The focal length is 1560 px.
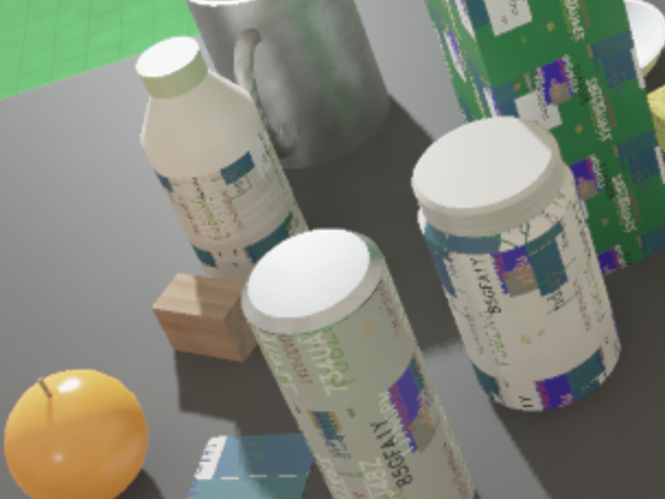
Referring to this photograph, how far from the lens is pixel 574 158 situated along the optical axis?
25.93 inches

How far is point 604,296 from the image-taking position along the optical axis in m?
0.638

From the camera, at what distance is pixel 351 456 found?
1.890 ft

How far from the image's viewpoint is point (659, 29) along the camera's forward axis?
79.4cm

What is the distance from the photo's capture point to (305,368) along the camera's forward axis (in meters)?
0.548

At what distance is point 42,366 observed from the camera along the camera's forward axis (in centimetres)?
78.2

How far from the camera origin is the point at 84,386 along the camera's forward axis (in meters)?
0.675

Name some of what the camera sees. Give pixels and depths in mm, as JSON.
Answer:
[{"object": "mug", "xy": [289, 36], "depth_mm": 786}, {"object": "jar", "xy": [517, 263], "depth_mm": 594}]

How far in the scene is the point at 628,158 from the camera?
0.666 m
